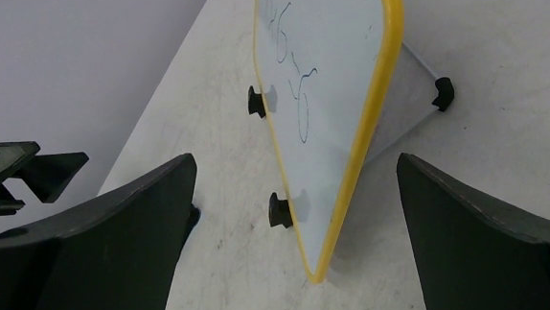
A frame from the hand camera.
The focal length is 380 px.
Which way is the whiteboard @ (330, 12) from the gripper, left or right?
right
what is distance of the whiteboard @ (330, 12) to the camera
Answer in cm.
19 centimetres
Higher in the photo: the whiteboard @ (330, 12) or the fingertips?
the whiteboard @ (330, 12)
